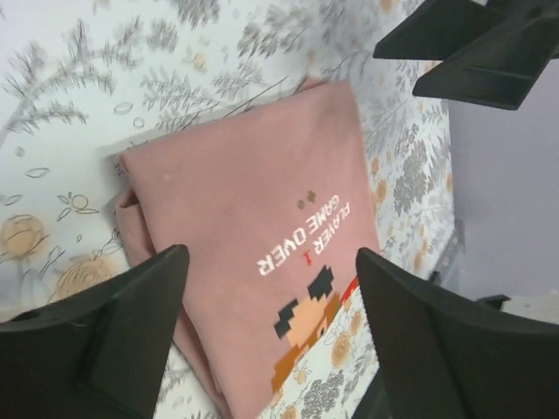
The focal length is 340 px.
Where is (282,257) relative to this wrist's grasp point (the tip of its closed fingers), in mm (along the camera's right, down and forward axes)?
(9, 16, 113)

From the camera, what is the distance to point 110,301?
0.279 feet

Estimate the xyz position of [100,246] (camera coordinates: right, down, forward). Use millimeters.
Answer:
(-94, 18, 185)

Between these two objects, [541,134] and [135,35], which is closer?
[135,35]

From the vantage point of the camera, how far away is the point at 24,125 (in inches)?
6.12

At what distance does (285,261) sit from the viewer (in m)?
0.264

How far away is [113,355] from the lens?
8.2 centimetres

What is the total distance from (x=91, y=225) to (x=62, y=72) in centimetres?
7.7

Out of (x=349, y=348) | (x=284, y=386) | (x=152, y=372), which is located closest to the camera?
(x=152, y=372)

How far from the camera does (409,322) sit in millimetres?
90

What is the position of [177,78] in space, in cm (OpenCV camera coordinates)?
(-5.9, -8.4, 21.3)

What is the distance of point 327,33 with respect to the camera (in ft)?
1.087

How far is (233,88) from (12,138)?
14.2 centimetres

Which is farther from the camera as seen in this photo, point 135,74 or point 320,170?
point 320,170

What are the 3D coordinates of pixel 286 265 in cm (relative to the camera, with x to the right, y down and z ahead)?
(1.0, 4.1, 26.4)

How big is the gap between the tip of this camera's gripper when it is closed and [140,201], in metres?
0.081

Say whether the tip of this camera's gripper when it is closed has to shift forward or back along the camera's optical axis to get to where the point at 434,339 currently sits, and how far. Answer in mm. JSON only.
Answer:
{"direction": "back", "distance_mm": 74}

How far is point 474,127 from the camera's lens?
0.668m

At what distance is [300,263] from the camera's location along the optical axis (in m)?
0.277

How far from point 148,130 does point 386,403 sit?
180 mm

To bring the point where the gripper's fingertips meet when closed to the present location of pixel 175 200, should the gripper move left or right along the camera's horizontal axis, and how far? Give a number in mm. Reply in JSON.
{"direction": "left", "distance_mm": 55}

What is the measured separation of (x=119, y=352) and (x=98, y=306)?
14 millimetres

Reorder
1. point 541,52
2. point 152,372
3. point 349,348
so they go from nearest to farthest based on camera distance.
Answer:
point 152,372
point 541,52
point 349,348

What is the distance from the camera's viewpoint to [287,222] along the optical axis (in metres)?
0.267

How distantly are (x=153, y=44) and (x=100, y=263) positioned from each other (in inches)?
5.08

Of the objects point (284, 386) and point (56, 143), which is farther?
point (284, 386)

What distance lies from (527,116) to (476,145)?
95 mm
